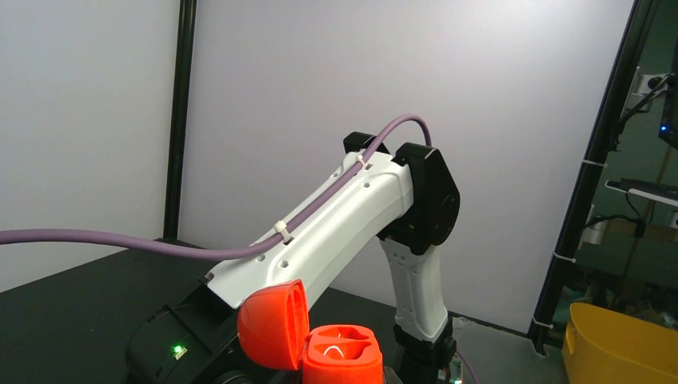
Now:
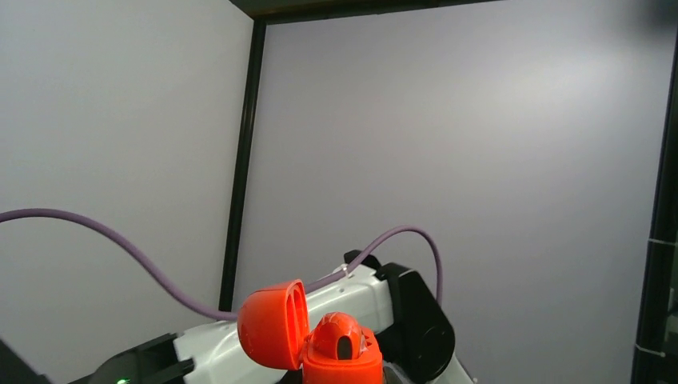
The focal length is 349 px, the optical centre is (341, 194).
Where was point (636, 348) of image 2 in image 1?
[554, 256]
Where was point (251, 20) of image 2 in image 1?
out of view
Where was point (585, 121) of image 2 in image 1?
[548, 38]
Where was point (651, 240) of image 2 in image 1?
[584, 161]
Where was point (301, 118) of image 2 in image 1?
[251, 14]
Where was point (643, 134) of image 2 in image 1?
[598, 56]
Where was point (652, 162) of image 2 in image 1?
[600, 86]
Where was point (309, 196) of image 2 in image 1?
[260, 105]
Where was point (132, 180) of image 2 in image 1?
[44, 72]
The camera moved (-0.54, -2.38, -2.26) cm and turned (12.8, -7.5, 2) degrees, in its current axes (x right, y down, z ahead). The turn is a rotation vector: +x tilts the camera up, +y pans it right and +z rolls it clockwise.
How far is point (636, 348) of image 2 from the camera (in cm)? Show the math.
Same point in image 1: (554, 256)
Lens distortion: small
Without the rotation = (554, 256) rotated by (-12.8, 7.5, -2) degrees = (645, 342)
Parallax in x = 645 - 636 = 9 px, too small to triangulate
Depth by eye ≈ 67.0 cm
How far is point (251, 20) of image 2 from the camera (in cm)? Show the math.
Same point in image 1: out of view, so can't triangulate
Depth by eye ≈ 106.4 cm
